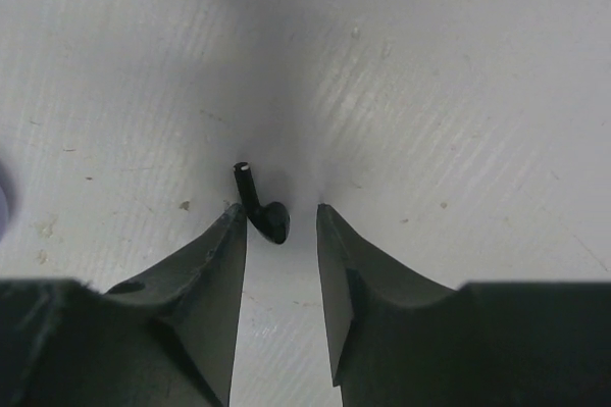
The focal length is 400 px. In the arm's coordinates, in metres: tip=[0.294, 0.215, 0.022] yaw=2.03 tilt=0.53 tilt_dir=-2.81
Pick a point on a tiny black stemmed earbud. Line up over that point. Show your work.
Tiny black stemmed earbud: pixel (266, 213)
Going straight down, the gripper lands at: (282, 210)
Gap right in the image ≈ -0.006 m
Gap up in the image ≈ 0.000 m
Image right, in the arm's axes = (cos(yaw), sin(yaw)) = (cos(2.03), sin(2.03)) = (-0.443, 0.896)
Image up, in the arm's axes = (-sin(yaw), cos(yaw)) = (-0.896, -0.443)
Move = gap right · image right + gap up · image up = -0.006 · (-0.443, 0.896) + 0.000 · (-0.896, -0.443) = (0.003, -0.005) m
Goal = tip + move = (0.294, 0.215) + (0.003, -0.005) = (0.297, 0.210) m
Distance to move = √(0.003² + (-0.005)²) = 0.006 m
Lined up before moving (within 0.02 m)? 0.006 < 0.02, so yes
